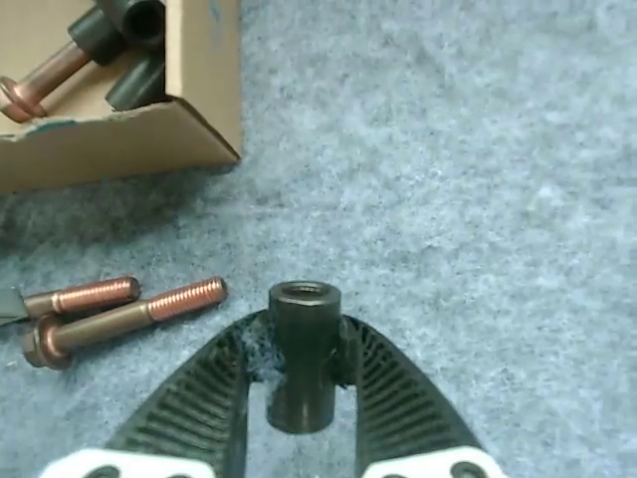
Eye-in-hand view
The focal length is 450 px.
Depth of the spot at x=124, y=325 from the viewer?
164 millimeters, roughly.
As seen in the photo, which lies farther from the camera: the spot at x=199, y=201 or the spot at x=500, y=263?
The spot at x=199, y=201, I'd say.
Estimate the distance between the camera and the spot at x=319, y=147.
Depth: 171 millimeters.
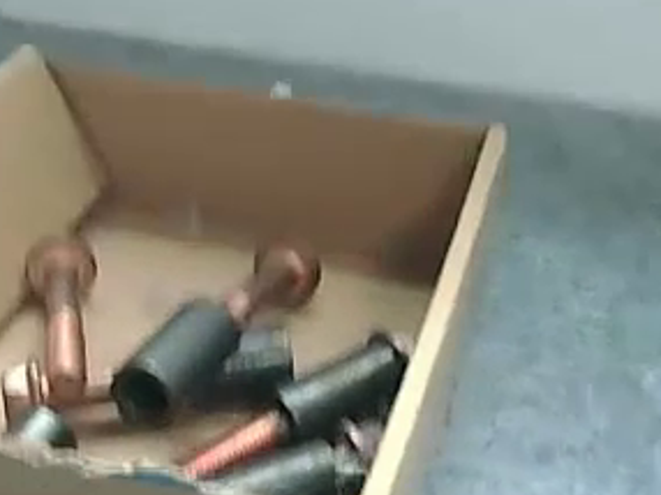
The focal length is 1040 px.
Depth of the spot at x=458, y=109 from the viewer?
422 millimeters, roughly.
As seen in the photo, which lies farther from the camera: the spot at x=40, y=176 or the spot at x=433, y=491?
The spot at x=40, y=176, I'd say.
Estimate the distance between the camera and the spot at x=8, y=105.
Depth: 309 millimeters.
